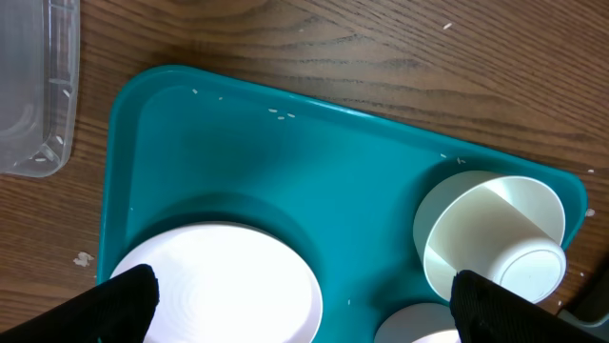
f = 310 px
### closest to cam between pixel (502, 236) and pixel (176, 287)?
Pixel (502, 236).

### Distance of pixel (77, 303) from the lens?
0.067 m.

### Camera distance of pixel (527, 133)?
0.268 m.

